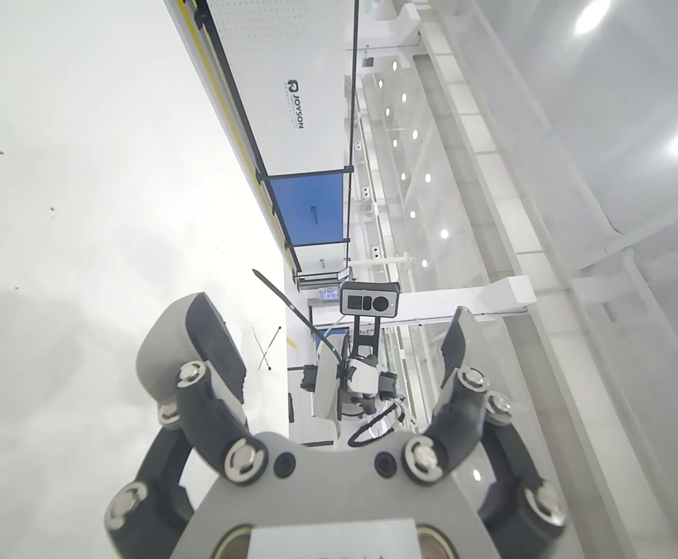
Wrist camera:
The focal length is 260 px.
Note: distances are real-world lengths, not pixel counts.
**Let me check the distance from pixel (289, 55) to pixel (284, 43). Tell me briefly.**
Just about 7 cm.

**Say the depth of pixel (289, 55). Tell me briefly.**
I'd estimate 164 cm.

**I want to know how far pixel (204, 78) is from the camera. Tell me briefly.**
153 cm from the camera.

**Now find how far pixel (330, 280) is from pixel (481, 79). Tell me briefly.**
It comes to 404 cm.

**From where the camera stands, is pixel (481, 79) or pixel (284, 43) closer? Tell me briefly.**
Pixel (284, 43) is in front.

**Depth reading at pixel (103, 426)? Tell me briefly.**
The depth is 16 cm.

